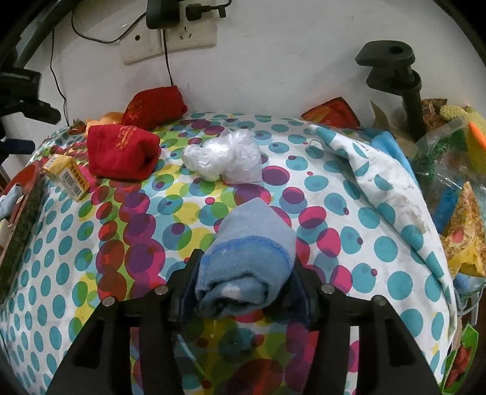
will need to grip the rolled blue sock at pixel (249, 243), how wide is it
4.1 centimetres
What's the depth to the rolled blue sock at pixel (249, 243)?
8.3 centimetres
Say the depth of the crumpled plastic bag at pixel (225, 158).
15.1 centimetres
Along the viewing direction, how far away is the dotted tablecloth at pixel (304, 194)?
16.5 centimetres
